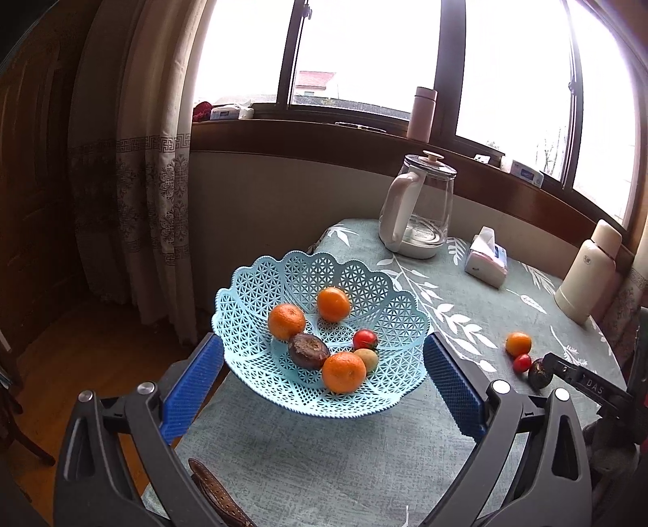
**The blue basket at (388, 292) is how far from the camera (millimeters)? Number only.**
297

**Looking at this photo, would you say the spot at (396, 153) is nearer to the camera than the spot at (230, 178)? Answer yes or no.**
yes

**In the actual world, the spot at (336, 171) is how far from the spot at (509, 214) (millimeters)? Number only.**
528

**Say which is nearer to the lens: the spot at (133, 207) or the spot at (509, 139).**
spot at (509, 139)

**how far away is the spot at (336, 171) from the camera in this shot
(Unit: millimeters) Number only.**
663

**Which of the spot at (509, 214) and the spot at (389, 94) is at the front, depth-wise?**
spot at (509, 214)

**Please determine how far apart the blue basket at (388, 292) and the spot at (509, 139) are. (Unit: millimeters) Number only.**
781

